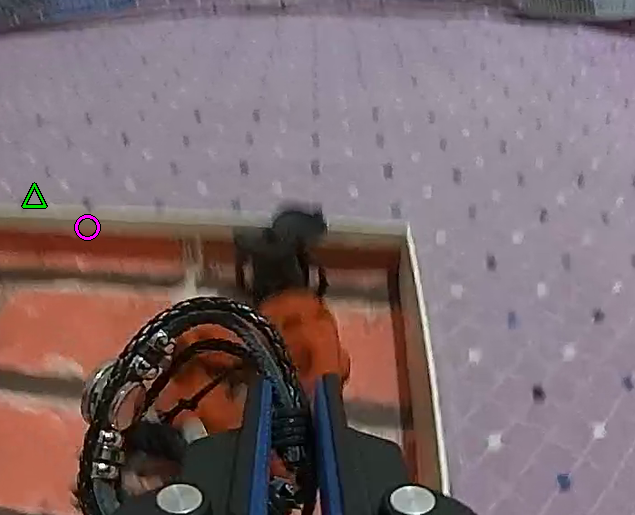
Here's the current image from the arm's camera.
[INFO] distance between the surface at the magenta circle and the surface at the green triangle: 10.9 cm.
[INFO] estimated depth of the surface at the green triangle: 38.1 cm.
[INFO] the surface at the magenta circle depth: 30.9 cm.
